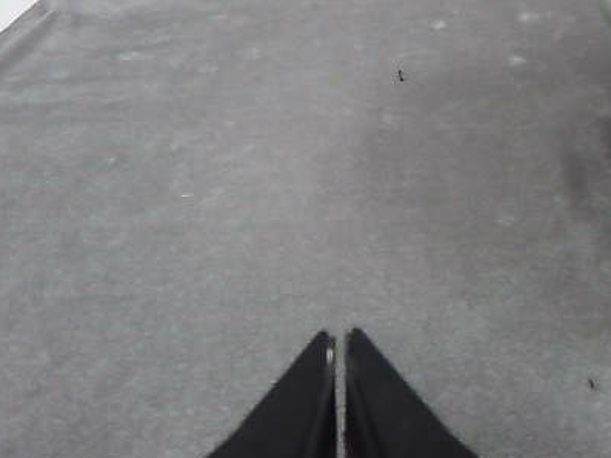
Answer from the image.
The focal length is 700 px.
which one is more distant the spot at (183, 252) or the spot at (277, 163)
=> spot at (277, 163)
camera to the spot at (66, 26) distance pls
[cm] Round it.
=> 64
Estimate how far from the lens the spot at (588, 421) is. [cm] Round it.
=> 24
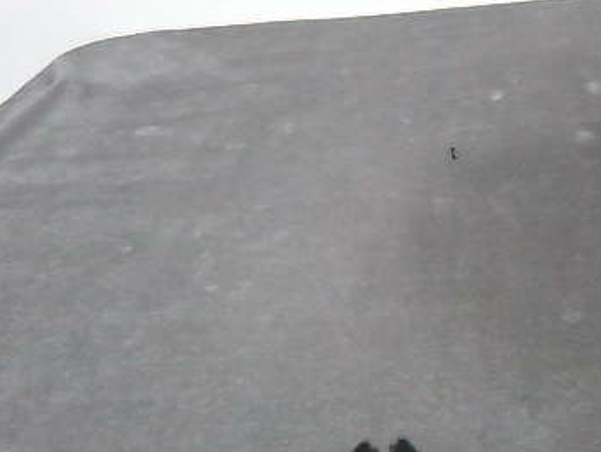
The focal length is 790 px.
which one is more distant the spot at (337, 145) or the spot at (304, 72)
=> spot at (304, 72)
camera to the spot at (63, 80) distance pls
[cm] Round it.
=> 71
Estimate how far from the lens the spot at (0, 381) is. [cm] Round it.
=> 35
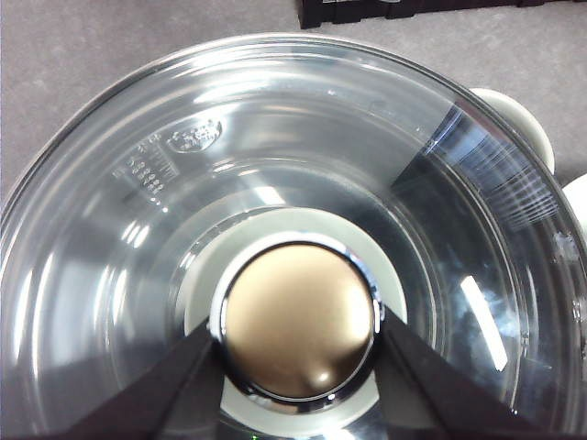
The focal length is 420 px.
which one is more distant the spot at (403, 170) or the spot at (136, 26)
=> spot at (136, 26)
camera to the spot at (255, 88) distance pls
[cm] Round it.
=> 19
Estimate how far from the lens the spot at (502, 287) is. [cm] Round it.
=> 19
